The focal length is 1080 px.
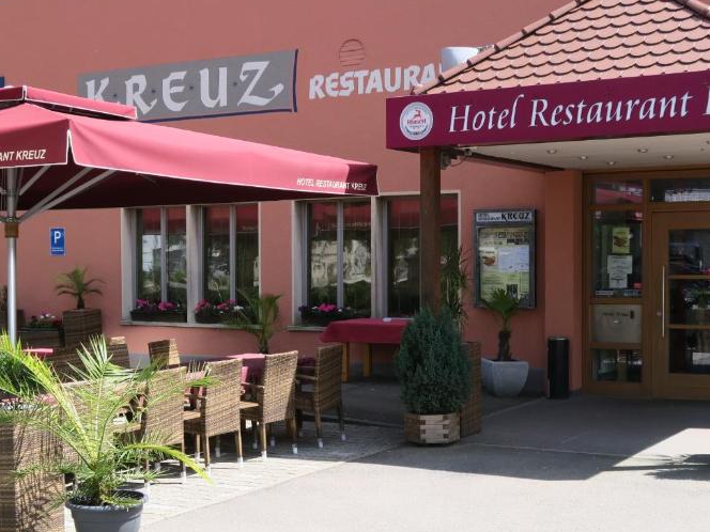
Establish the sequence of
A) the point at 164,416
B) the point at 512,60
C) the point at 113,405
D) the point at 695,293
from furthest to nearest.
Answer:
the point at 695,293, the point at 512,60, the point at 164,416, the point at 113,405

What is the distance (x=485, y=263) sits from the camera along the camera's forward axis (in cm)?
1325

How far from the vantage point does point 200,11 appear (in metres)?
15.7

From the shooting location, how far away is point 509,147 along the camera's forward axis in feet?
34.7

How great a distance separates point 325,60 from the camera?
14583mm

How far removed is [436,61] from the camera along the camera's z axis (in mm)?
13709

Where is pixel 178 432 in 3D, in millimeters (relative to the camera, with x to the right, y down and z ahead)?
(-1384, 1300, 8427)

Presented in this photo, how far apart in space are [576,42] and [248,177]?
11.0ft

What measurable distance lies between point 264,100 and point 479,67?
569 centimetres

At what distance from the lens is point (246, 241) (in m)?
15.4

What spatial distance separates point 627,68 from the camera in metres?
8.97

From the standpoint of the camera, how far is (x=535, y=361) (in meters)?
13.0

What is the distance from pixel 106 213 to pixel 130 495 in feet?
35.4

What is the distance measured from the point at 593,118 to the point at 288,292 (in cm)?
691

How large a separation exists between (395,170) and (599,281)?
119 inches

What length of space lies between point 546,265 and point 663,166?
174 cm

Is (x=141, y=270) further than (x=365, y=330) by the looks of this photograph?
Yes

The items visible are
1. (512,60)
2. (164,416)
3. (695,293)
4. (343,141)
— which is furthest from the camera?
(343,141)

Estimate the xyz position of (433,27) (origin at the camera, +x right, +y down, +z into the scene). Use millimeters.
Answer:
(987, -3000, 13740)

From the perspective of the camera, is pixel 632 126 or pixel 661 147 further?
pixel 661 147

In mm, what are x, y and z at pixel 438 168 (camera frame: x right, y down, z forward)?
(766, -892, 9942)

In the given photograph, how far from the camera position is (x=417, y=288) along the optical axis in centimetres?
1399

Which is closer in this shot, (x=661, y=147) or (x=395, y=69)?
(x=661, y=147)
